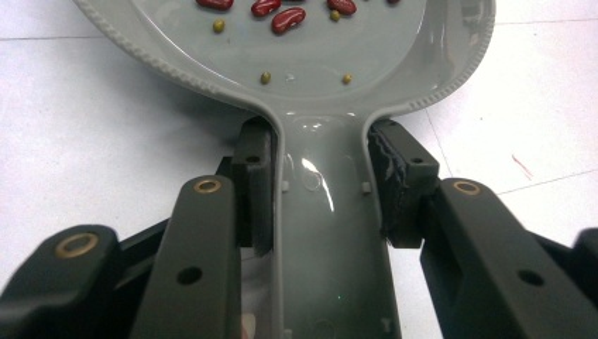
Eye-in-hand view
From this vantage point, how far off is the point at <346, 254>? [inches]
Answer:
3.1 in
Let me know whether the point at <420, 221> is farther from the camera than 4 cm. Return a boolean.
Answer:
true
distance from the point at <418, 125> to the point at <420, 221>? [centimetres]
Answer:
7.3 cm
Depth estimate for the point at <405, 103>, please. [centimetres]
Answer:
9.5 cm
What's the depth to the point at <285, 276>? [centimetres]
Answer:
7.5 cm
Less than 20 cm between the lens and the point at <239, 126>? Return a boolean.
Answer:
true
